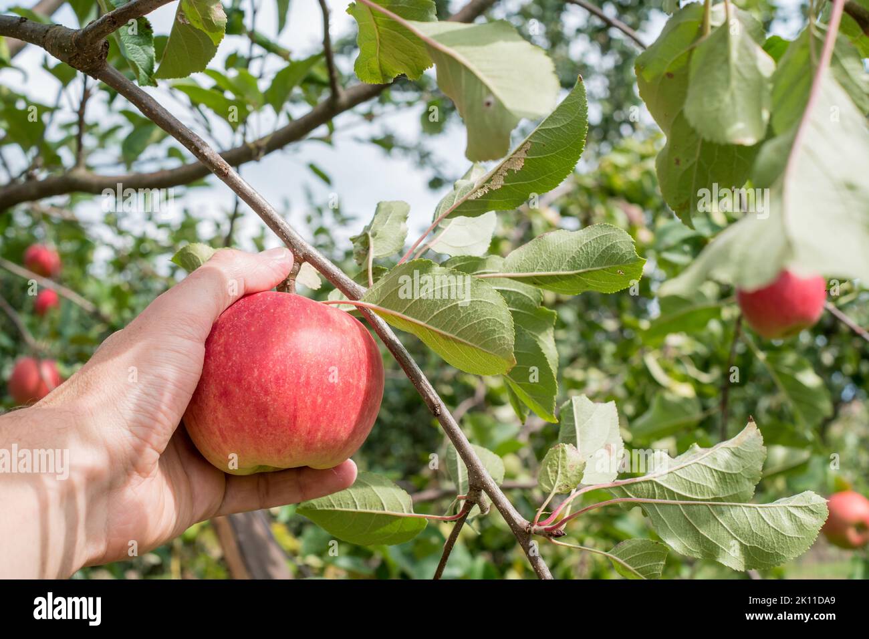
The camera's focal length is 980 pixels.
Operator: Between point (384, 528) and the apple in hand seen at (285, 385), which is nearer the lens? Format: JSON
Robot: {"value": "apple in hand seen at (285, 385)"}
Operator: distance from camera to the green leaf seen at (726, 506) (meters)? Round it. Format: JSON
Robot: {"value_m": 0.38}
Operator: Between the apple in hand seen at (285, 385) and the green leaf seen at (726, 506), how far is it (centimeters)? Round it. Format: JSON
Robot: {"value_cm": 18}
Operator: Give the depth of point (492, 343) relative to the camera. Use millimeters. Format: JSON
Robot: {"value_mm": 346}
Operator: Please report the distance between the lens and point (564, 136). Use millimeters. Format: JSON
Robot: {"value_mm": 371}
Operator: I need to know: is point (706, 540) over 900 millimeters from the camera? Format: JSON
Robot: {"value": false}
